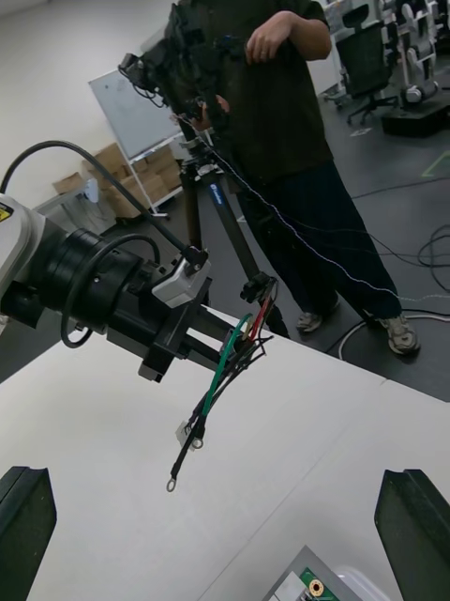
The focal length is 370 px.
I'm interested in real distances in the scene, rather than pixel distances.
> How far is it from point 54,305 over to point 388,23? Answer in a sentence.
The 3D distance between point 54,305 and point 388,23 comes to 4.47 metres.
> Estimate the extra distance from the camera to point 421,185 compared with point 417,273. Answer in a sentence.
How much farther point 421,185 is than point 417,273 from the camera: 0.69 metres.
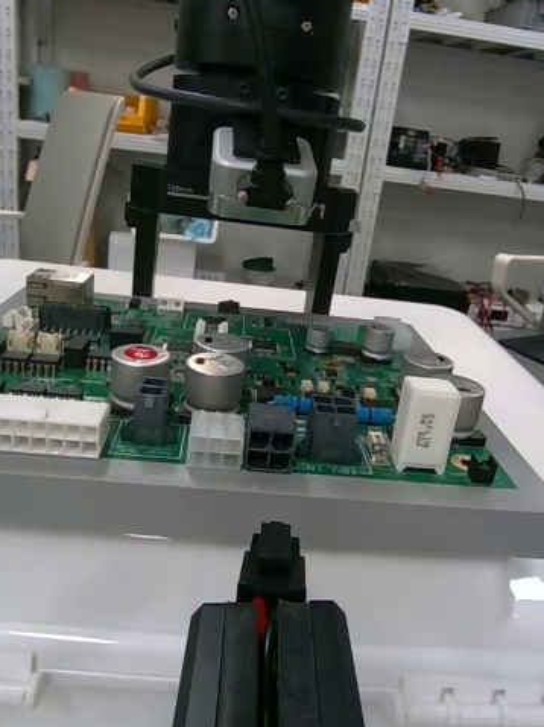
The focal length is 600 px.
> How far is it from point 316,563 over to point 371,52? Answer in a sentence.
The 3D distance between point 316,563 and point 371,52 comes to 2.37 metres.
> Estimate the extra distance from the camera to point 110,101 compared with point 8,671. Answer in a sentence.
How much farther point 110,101 is than point 8,671 from the camera: 0.85 metres.
